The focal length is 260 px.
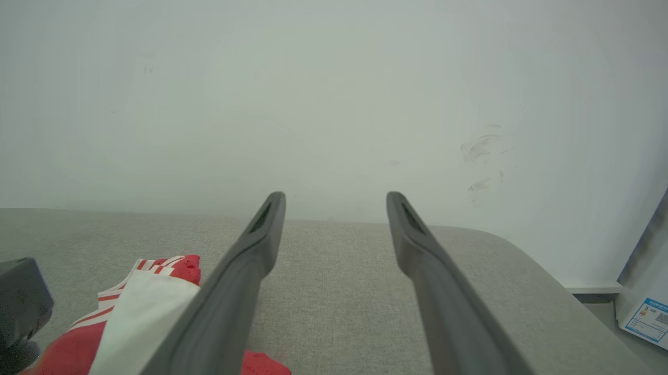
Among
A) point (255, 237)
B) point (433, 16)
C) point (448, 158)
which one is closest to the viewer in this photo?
point (255, 237)

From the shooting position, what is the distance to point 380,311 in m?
0.272

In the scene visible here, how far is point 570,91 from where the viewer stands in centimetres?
53.1

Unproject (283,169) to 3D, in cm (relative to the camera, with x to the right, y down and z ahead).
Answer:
(-11.7, -3.7, 60.2)

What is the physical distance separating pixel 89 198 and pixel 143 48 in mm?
420

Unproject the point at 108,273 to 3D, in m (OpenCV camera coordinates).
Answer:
(-0.271, 0.107, 0.296)

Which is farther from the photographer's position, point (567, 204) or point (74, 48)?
point (567, 204)

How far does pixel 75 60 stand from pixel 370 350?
2.574 feet

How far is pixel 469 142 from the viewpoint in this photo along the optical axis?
57.5 centimetres

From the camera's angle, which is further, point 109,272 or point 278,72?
point 278,72

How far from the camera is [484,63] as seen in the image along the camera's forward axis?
51.6 centimetres

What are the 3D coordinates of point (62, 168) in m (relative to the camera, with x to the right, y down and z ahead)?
(-0.681, -0.041, 0.609)

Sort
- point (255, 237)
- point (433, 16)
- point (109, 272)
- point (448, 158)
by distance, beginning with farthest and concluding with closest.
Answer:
1. point (448, 158)
2. point (433, 16)
3. point (109, 272)
4. point (255, 237)

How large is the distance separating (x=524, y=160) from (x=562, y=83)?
0.591ft

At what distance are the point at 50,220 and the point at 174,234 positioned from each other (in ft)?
0.813

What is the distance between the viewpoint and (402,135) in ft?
1.875

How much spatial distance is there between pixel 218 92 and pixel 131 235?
0.327 m

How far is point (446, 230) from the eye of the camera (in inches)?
18.01

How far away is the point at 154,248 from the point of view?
35.0 cm

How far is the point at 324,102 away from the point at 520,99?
42.7 cm

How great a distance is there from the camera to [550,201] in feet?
2.050

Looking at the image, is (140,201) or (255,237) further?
(140,201)

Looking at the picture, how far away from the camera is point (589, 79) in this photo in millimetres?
521
